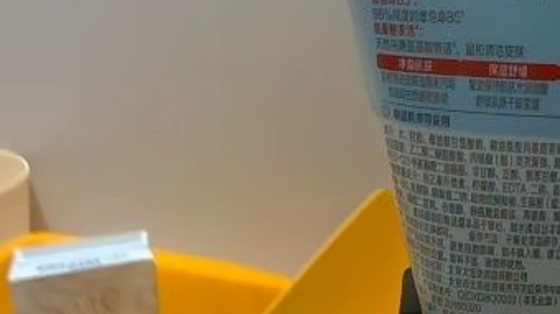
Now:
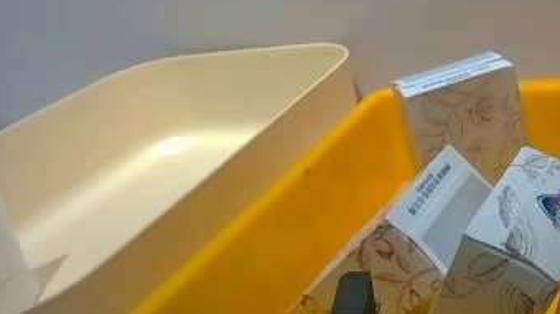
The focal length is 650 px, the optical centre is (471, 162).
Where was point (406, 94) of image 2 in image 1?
[15, 275]
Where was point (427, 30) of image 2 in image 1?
[126, 167]
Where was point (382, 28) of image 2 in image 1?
[78, 153]
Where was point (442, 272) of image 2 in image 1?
out of view
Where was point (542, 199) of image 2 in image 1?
out of view
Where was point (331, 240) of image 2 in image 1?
out of view
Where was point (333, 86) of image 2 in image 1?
out of view
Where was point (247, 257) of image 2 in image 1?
out of view
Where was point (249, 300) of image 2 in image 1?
out of view
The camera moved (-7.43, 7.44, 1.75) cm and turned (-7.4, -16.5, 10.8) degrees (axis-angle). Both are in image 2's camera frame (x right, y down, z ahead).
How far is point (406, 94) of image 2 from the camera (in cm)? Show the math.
Same point in image 1: (15, 275)
Lens distortion: too large to triangulate
Depth ≈ 32.5 cm
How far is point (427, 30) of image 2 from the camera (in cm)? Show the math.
Same point in image 1: (126, 167)
Lens distortion: small
Corrected for the turn = (126, 167) rotated by (7.4, 16.5, -10.8) degrees = (337, 128)
Shift in y = 128 - 30 = 98 px
Pixels from centre = 128 - 162 = -34 px
Depth = (focal length × move down - pixels from centre × move ahead) / shift = (650 × 7.44 - (-34) × 1.75) / 98 = (4836 - (-59.5)) / 98 = 4895.5 / 98 = 50.0 cm
